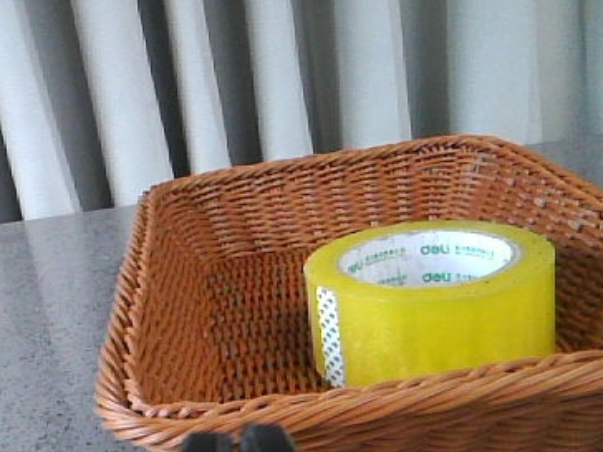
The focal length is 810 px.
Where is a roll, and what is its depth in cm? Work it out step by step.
Pixel: (413, 297)
Opposite edges: (310, 316), (554, 277)
Size in the image = √((554 − 310)² + (316 − 277)²) = 247 px
Physical size ≈ 10.4 cm
Depth = focal length × physical size ÷ size in the image = 810 × 10.4 ÷ 247 = 34.1 cm
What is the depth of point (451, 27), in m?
0.752
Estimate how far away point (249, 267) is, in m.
0.532
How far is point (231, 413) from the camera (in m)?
0.247
